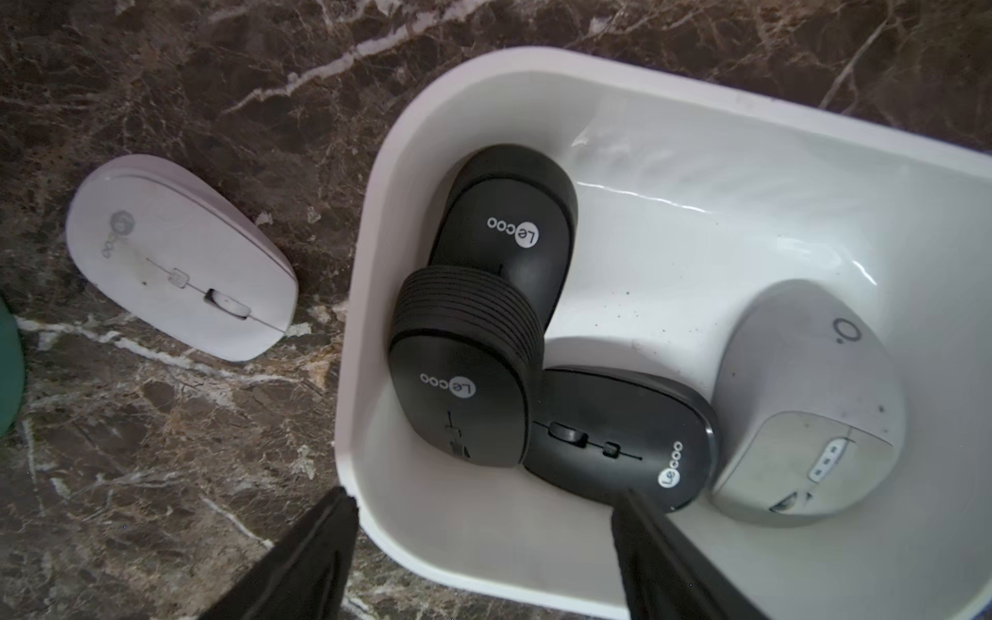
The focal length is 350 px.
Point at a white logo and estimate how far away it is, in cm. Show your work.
Pixel: (460, 384)
Opposite edges: (422, 374), (474, 391)
Apparent size = √((474 − 422)² + (391 − 374)²) = 55 px
Actual size ≈ 1.9 cm
Distance = focal length × actual size / apparent size = 350 × 1.9 / 55 = 12.1 cm
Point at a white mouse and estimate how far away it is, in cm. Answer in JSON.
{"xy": [163, 244], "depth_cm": 13.9}
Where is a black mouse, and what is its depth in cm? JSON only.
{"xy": [625, 427], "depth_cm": 15.4}
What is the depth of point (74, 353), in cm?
17.7
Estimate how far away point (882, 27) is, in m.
0.152
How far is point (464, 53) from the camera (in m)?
0.154
